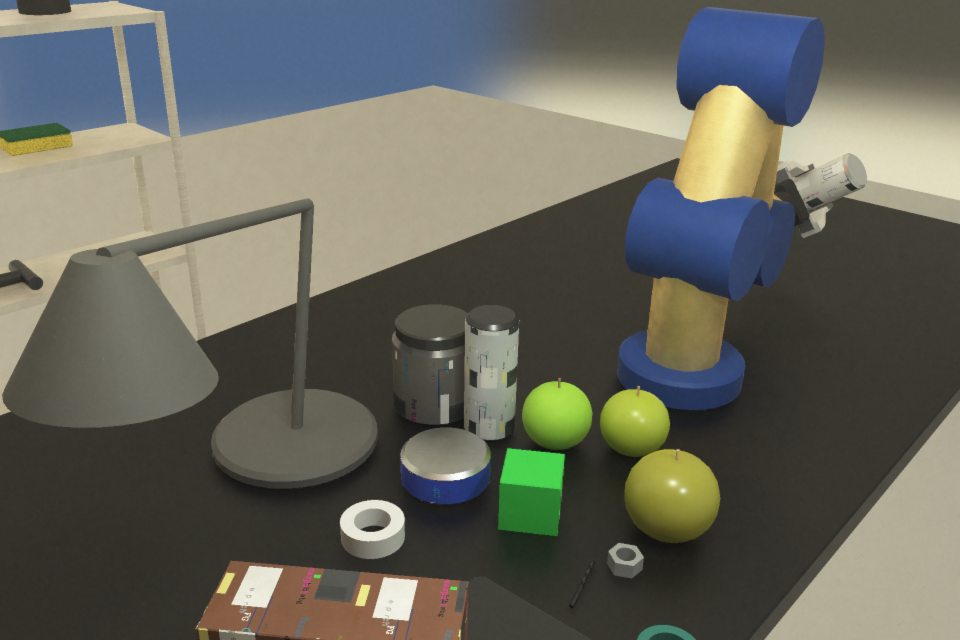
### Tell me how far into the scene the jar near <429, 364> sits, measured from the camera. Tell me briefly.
Estimated at 0.908 metres.

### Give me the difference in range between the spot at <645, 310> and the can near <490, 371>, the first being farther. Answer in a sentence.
It's 0.328 metres farther away.

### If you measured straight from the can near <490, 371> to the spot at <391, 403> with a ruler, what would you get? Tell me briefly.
Just about 0.155 metres.

